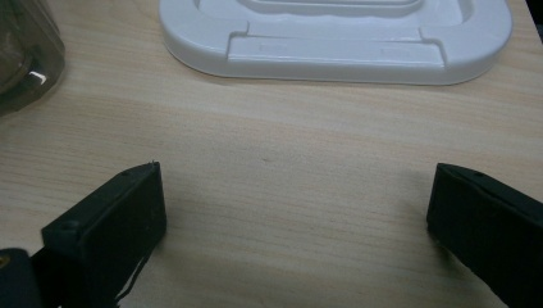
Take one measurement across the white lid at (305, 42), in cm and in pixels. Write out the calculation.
True size ~ 15.2 cm
Endpoints: (165, 42), (506, 42)
Apparent size = 506 - 165 = 341 px
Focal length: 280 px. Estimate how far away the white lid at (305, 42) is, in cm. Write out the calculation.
Distance = focal length * true size / apparent size = 280 * 15.2 / 341 = 12.5 cm
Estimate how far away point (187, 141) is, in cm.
11.3
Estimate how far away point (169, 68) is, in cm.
13.1
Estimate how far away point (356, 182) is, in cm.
10.5
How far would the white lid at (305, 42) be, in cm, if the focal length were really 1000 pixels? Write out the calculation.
Distance = focal length * true size / apparent size = 1000 * 15.2 / 341 = 44.6 cm
